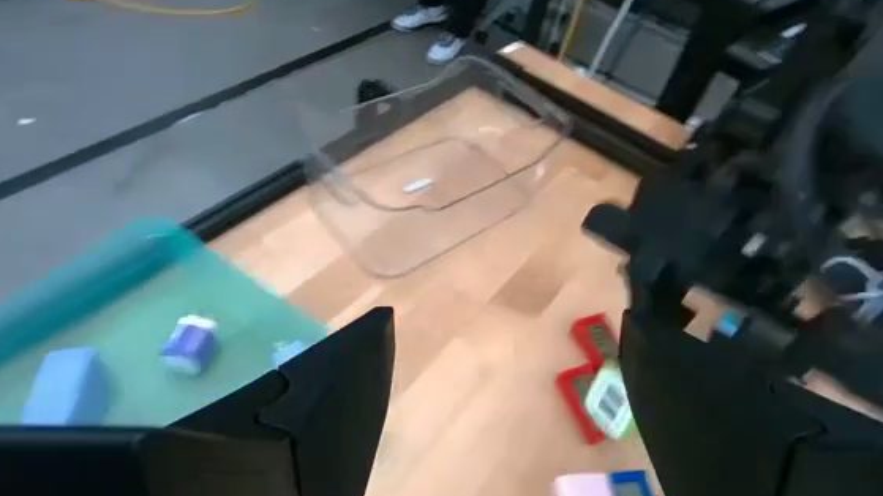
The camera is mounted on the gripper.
1. Compute the distance between the fingertips and the teal tray seen at <108, 305>. (Unit: cm)
44.5 centimetres.
2. distance camera the blue block seen at <68, 398>
(Unit: cm)
33.5 centimetres.
3. Find the left/right offset of the blue block seen at <68, 398> relative to the tips of the gripper. (Unit: cm)
26.8 centimetres left.
4. Is the blue block seen at <68, 398> higher or lower than the gripper's aim point in the wrist camera, and by what distance in cm?
15.7 centimetres down.
